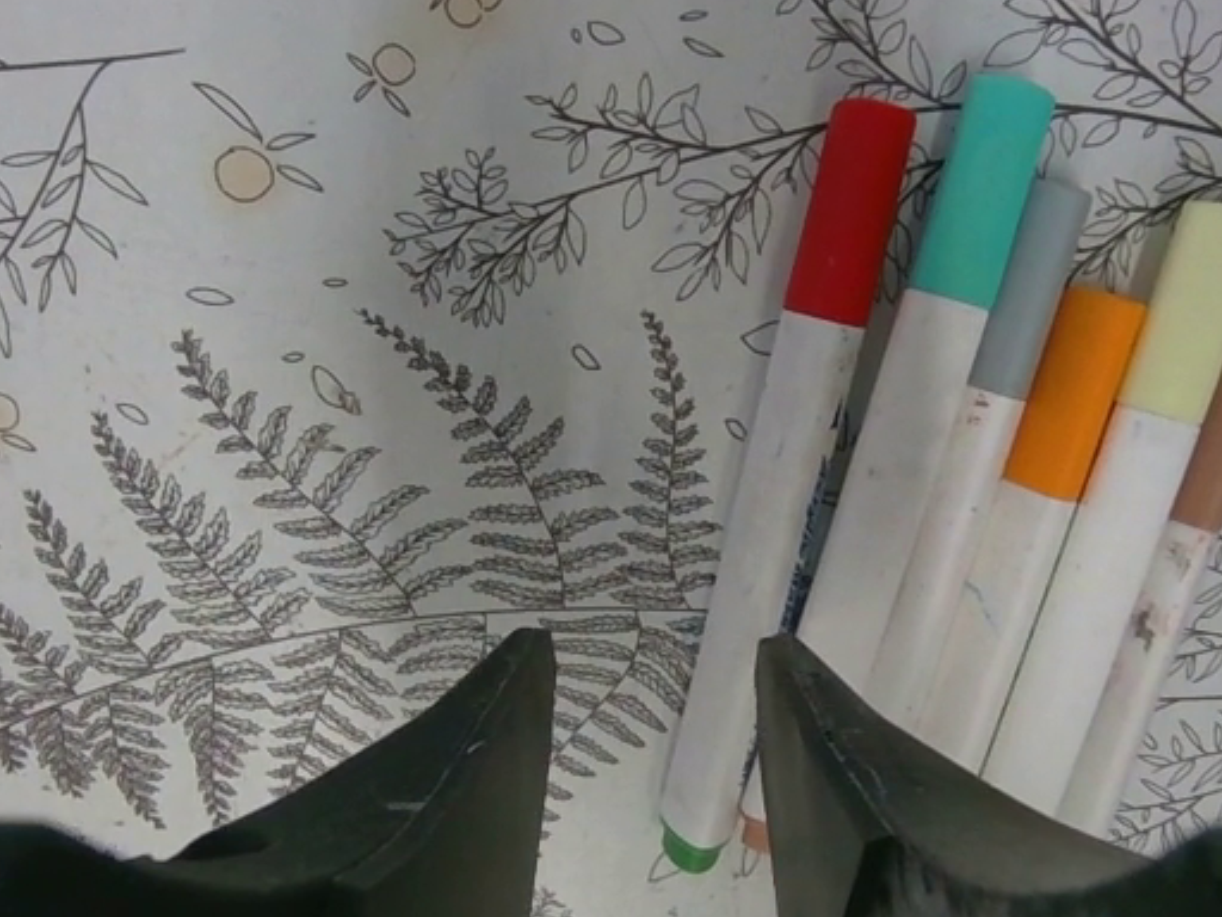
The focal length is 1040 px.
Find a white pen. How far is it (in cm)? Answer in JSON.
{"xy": [1220, 235], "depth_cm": 14.5}
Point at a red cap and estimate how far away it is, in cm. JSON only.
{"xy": [862, 158], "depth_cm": 14.3}
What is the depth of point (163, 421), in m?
0.162
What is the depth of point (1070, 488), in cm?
15.5
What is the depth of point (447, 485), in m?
0.165
